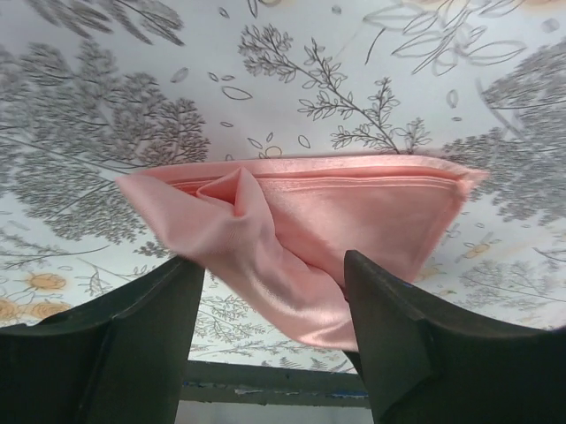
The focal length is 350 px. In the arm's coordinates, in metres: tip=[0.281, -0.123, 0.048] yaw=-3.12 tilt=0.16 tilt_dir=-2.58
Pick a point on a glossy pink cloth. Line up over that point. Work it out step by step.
Glossy pink cloth: at (271, 225)
Spot straight below the gripper: (267, 223)
Offset right in the picture ≈ 0.003 m
Offset up in the picture ≈ -0.009 m
Picture right, in the arm's axes = (cos(yaw), sin(yaw)) = (cos(-3.12), sin(-3.12)) = (-1.000, -0.022)
Picture up, in the arm's axes = (-sin(yaw), cos(yaw)) = (0.022, -1.000)
Move = offset right * picture right + offset up * picture up = 0.003 * (-1.000, -0.022) + (-0.009) * (0.022, -1.000) = (-0.003, 0.009) m
Goal = tip + move = (0.281, -0.123) + (-0.003, 0.009) = (0.278, -0.114) m
Distance to move = sqrt((-0.003)^2 + 0.009^2) = 0.009 m
Lined up to begin with (within 0.02 m)? 0.009 < 0.02, so yes
